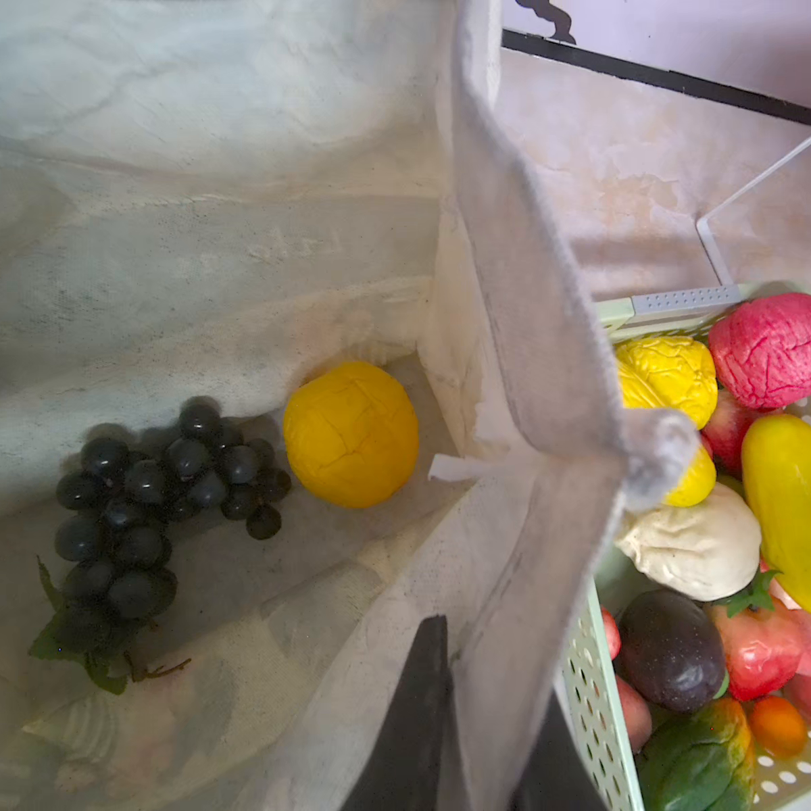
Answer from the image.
- dist the yellow fruit at (350, 429) to the green leaf at (44, 576)?
Options: 8.7 cm | 4.4 cm | 17.1 cm
- 17.1 cm
- Can you tell whether the yellow fruit at (350, 429) is broader than 3.4 cm?
Options: No | Yes
- Yes
